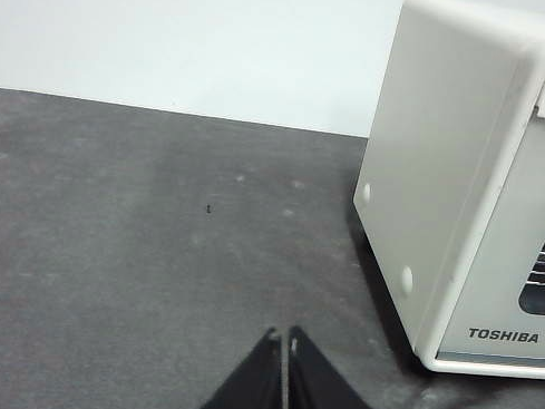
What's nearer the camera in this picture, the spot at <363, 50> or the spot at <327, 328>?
The spot at <327, 328>
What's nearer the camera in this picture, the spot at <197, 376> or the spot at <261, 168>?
The spot at <197, 376>
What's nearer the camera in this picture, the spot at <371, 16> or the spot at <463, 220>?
The spot at <463, 220>
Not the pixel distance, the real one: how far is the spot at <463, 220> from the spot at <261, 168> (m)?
0.334 m
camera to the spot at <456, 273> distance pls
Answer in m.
0.257 m
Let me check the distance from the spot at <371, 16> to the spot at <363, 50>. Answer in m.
0.041 m
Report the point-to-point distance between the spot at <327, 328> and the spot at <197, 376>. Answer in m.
0.096 m
